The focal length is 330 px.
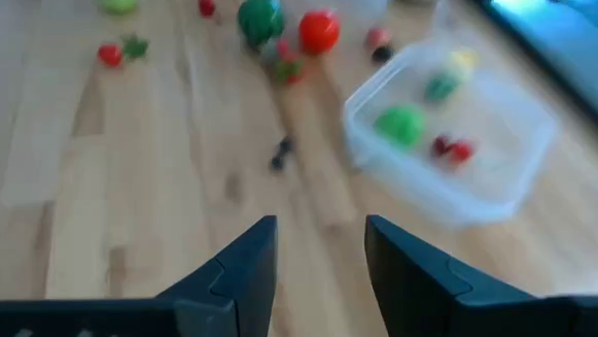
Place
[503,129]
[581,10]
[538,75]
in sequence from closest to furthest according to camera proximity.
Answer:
[503,129]
[538,75]
[581,10]

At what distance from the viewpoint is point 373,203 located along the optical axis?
0.329 metres

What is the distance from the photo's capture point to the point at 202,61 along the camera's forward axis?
0.417m

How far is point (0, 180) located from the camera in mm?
293

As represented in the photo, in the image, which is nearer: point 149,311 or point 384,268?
point 149,311

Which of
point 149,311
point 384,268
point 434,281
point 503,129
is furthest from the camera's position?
point 503,129

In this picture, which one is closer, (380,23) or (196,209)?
(196,209)

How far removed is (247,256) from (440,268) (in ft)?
0.135

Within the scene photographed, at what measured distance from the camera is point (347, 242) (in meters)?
0.302

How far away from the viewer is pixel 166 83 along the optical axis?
386 mm

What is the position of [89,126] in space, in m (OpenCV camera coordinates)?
(-0.218, -0.044, 0.339)

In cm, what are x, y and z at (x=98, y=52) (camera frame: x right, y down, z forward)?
(-24.0, -13.9, 39.2)

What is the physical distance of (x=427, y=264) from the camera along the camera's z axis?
0.072m

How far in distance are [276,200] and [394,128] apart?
13.8cm

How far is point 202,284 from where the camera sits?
0.202 ft

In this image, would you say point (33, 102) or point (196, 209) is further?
point (33, 102)

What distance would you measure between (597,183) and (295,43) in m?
0.398

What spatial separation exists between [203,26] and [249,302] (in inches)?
18.38

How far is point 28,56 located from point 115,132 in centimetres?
16.9

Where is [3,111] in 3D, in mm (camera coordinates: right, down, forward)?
(-306, -59, 336)

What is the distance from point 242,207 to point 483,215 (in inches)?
9.33

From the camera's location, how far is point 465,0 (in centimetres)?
58.6

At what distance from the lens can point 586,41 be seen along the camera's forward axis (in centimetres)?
54.7
